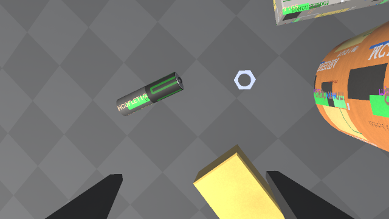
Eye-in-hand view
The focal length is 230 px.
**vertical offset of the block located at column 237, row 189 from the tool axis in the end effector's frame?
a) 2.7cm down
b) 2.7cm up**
a

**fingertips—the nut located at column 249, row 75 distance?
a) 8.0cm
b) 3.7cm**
a

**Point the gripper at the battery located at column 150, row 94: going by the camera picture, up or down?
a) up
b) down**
a

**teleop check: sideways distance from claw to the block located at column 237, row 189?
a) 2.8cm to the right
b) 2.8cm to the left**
a

